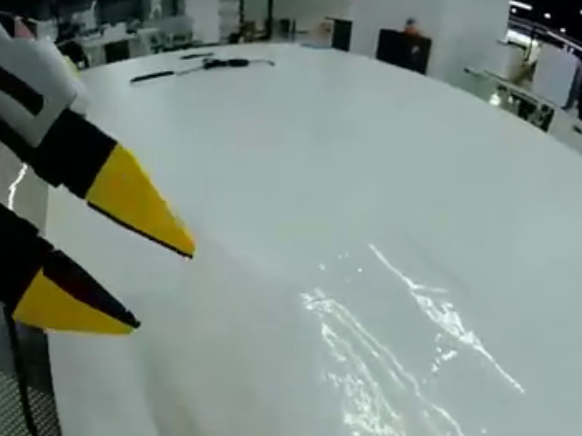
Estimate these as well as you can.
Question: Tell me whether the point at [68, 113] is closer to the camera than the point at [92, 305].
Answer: yes

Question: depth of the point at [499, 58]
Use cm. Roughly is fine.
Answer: 176

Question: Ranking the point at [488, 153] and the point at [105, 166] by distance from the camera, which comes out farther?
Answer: point at [488, 153]

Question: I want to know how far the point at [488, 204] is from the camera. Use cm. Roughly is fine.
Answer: 38

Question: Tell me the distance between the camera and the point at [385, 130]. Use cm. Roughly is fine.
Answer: 55

